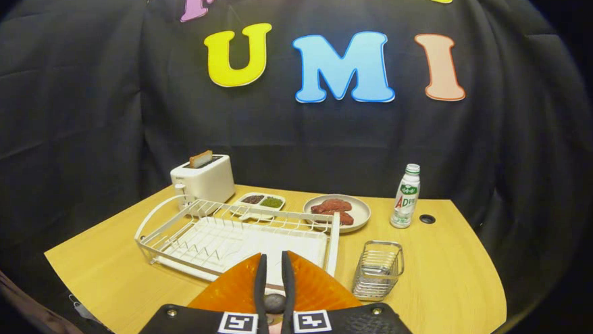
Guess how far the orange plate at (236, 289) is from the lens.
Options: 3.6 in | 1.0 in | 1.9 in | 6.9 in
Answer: 3.6 in
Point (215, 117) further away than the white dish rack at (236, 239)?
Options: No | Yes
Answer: Yes
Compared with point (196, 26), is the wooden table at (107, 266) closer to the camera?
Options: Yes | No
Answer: Yes
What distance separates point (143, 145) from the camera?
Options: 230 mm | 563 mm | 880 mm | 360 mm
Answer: 880 mm
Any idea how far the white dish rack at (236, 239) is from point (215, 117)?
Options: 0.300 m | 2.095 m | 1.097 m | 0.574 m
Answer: 0.574 m
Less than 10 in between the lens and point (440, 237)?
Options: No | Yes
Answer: No
